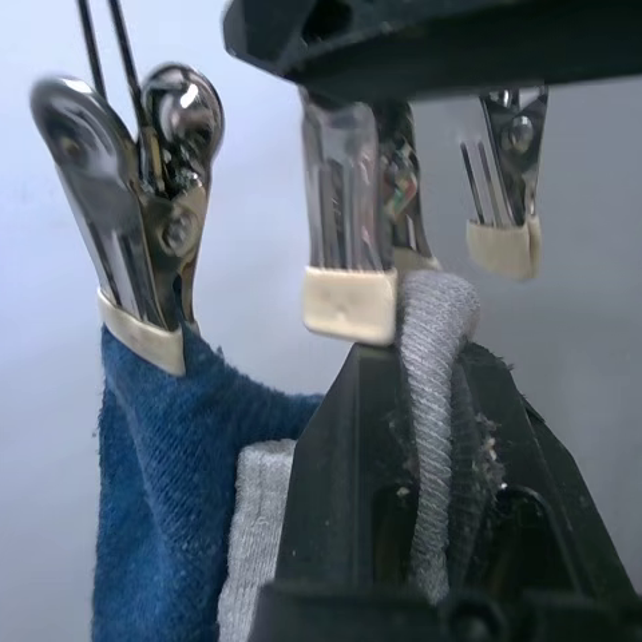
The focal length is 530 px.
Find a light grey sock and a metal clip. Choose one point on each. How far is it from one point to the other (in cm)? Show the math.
Light grey sock: pixel (440, 301), depth ≈ 9.2 cm
Metal clip: pixel (137, 193), depth ≈ 8.8 cm
Difference in the image plane ≈ 5.5 cm
Depth difference = 9.2 - 8.8 = 0.4 cm
Straight-line distance = sqrt(difference in the image plane^2 + depth difference^2) = sqrt(5.5^2 + 0.4^2) = 5.5 cm
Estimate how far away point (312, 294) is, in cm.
9.6
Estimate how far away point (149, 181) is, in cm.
8.9
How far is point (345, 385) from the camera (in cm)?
8.1
